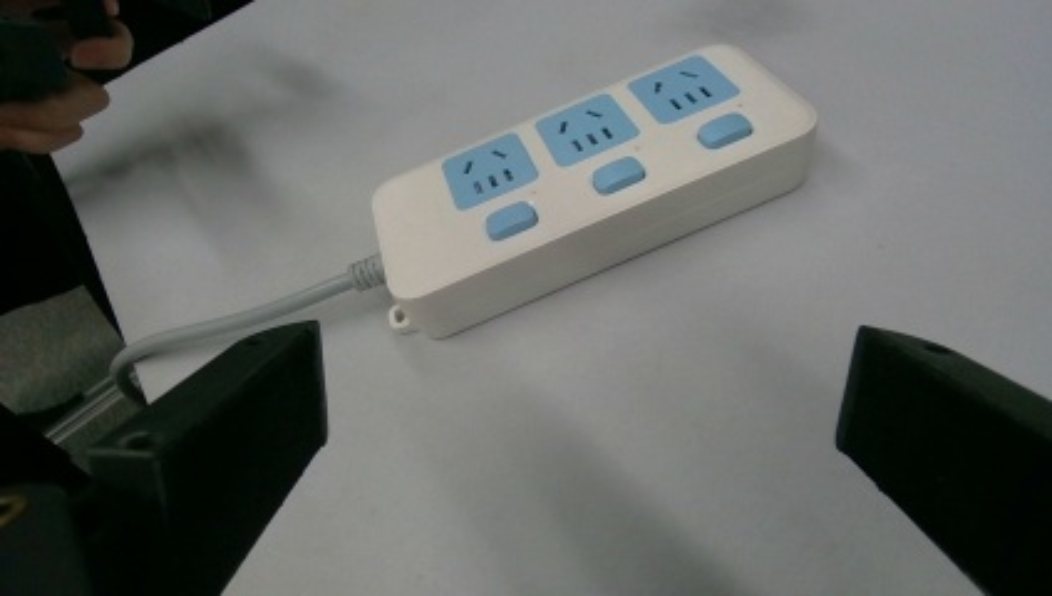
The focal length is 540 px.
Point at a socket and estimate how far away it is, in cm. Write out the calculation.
Location: (492, 237)
Edge pixels: (385, 271), (797, 97)
Size in the image = sqrt((797 - 385)^2 + (271 - 97)^2) = 447 px
Physical size ≈ 16.4 cm
Depth = focal length * physical size / size in the image = 540 * 16.4 / 447 = 19.8 cm
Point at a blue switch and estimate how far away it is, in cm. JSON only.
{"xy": [728, 130], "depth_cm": 19.2}
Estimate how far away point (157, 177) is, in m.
0.350
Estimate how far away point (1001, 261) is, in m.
0.169
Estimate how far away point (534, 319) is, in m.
0.205
